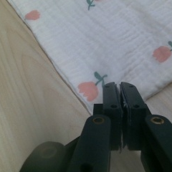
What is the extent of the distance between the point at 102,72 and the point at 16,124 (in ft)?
0.251

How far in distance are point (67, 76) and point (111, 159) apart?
0.232 feet

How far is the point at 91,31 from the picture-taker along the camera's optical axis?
0.473 feet

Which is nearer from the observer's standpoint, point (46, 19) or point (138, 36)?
point (138, 36)

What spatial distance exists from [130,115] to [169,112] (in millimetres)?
48

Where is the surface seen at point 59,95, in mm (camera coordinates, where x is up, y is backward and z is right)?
(-7, -124, -20)

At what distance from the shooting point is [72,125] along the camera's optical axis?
113mm

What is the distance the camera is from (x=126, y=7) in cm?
14.9

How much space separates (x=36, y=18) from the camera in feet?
0.536

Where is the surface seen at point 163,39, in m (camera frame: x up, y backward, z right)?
(0.040, -0.127, 0.066)

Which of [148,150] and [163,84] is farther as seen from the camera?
[163,84]

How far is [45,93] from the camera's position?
127mm

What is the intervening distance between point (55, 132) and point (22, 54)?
7.9 centimetres

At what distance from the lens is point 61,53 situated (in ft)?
0.459

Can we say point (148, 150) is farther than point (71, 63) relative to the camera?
No

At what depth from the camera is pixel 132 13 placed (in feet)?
0.473

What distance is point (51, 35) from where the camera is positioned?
15.0 centimetres
